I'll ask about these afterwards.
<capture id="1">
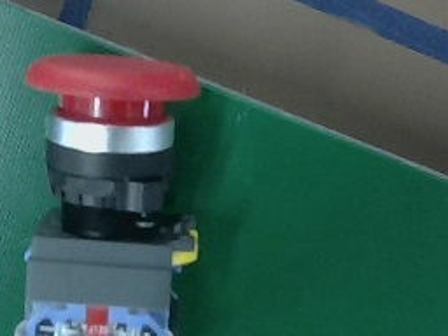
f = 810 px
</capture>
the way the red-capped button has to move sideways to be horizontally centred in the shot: right.
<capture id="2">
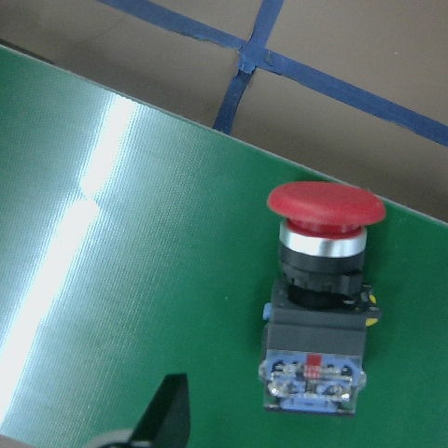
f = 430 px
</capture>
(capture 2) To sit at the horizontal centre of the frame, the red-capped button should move left.
